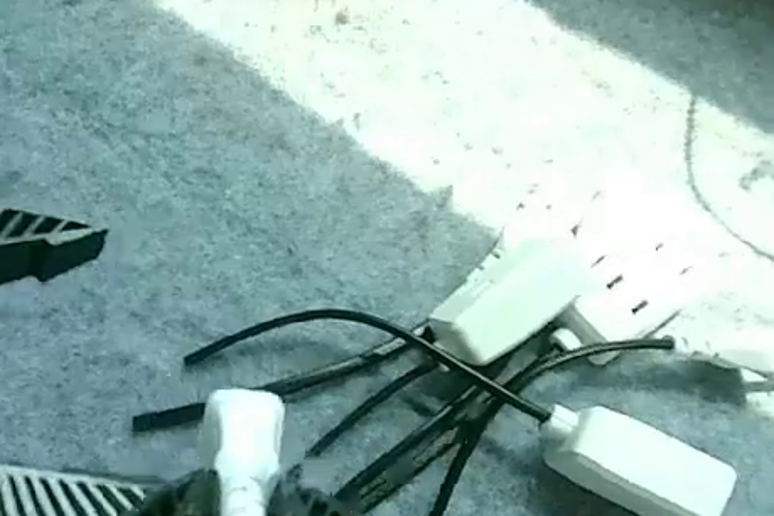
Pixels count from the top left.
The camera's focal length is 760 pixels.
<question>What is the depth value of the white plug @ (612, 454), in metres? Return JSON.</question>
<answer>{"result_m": 0.231}</answer>
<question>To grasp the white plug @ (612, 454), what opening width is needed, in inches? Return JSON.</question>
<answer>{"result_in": 1.0}</answer>
